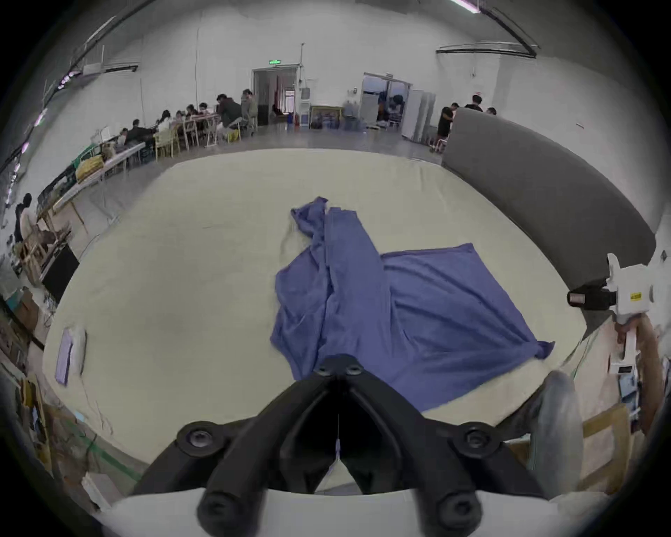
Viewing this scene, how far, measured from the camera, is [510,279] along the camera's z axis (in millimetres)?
457

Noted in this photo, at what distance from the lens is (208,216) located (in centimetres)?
52.7

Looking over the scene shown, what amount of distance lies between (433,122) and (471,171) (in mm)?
6169

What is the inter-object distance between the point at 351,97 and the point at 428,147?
9.675 feet

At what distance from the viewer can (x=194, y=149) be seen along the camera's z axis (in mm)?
3301

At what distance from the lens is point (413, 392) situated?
0.250 meters

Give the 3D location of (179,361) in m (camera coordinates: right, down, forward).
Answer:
(-0.264, 0.155, 0.243)

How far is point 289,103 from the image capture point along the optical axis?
16.472 ft

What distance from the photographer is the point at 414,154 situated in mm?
3864

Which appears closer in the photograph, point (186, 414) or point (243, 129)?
point (186, 414)

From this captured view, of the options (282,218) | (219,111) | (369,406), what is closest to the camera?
(369,406)

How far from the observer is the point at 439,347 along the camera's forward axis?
30.7 centimetres

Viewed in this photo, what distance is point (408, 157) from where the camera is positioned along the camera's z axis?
3.488 metres

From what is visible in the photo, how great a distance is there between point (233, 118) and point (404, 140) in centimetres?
494.7

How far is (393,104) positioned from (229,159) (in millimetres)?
7587

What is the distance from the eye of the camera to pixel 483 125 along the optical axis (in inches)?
30.16

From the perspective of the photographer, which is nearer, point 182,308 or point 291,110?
point 182,308

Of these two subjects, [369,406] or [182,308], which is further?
[182,308]

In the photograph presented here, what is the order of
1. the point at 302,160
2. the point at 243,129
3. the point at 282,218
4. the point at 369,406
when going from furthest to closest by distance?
1. the point at 243,129
2. the point at 302,160
3. the point at 282,218
4. the point at 369,406

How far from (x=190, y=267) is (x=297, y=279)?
265 millimetres

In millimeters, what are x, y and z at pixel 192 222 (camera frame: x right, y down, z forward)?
(-445, -146, 504)

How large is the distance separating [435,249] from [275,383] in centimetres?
48.7

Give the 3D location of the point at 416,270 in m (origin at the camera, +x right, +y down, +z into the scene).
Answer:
(0.182, 0.002, 0.426)
